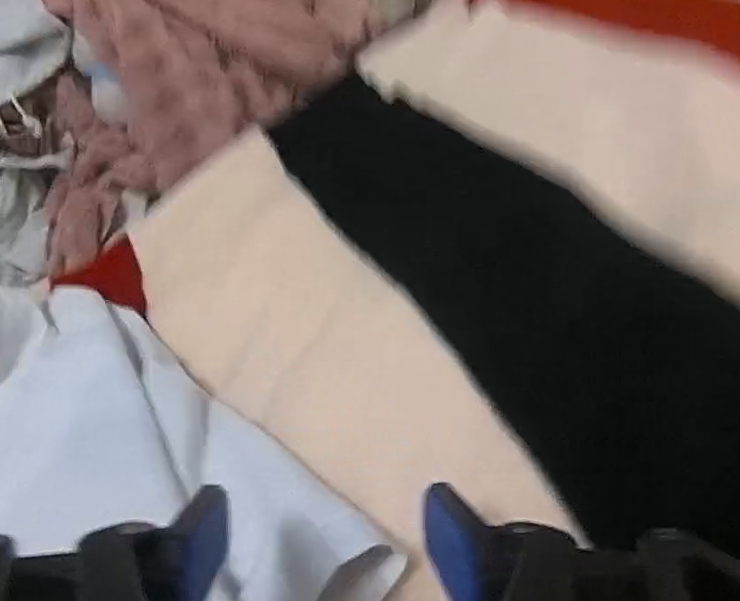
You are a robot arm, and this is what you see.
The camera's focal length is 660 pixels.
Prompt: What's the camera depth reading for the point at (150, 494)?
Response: 9.2 inches.

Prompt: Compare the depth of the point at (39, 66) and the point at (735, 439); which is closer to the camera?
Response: The point at (735, 439).

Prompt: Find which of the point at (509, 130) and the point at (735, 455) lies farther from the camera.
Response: The point at (509, 130).

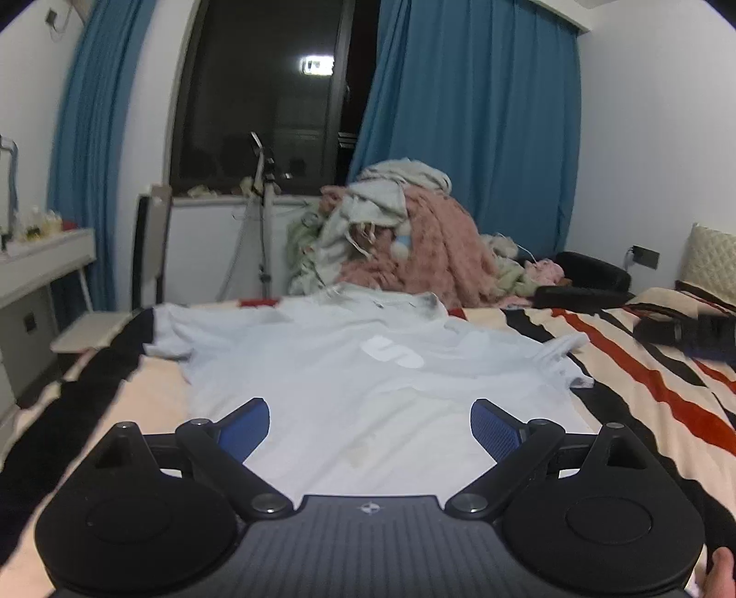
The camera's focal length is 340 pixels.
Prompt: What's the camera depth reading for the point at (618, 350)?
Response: 27.6 inches.

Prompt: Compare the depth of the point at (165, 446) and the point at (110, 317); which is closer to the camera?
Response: The point at (165, 446).

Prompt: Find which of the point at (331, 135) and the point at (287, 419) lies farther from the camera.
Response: The point at (331, 135).

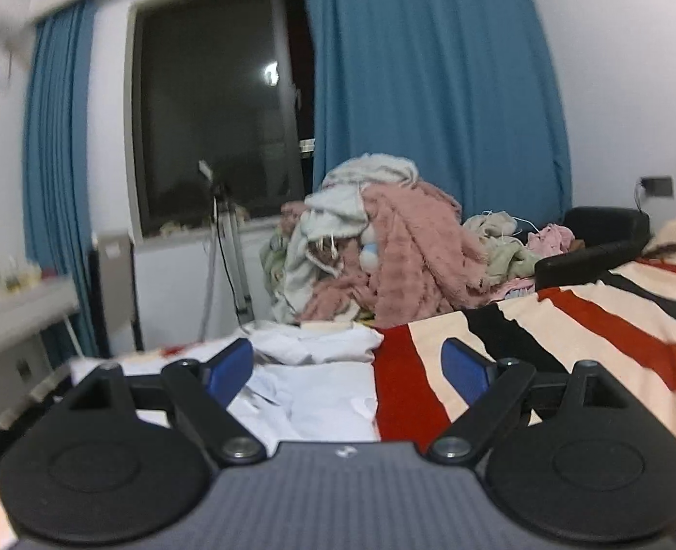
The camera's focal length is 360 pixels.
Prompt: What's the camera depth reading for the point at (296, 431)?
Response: 15.7 inches.

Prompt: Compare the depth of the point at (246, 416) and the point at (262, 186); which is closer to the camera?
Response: The point at (246, 416).

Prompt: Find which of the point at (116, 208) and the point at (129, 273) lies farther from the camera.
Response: The point at (116, 208).

